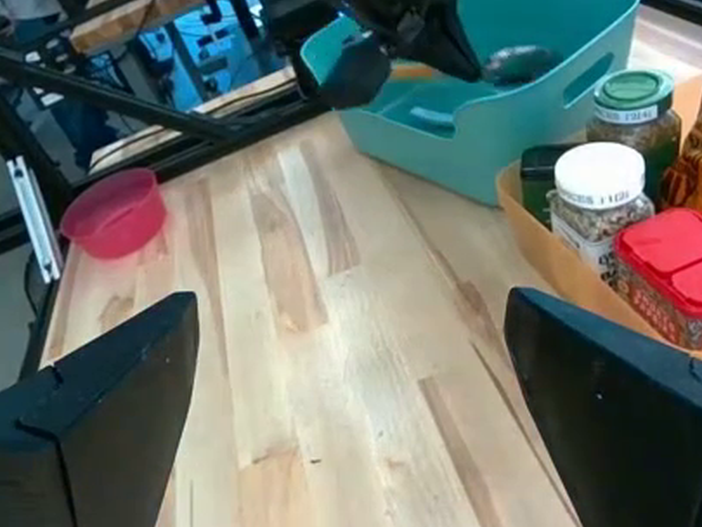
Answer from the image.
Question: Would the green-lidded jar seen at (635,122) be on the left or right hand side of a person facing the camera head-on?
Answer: left

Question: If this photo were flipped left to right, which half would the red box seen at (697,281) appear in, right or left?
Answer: left

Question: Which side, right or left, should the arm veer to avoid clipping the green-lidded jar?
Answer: left

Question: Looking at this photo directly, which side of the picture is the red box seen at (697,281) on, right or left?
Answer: right

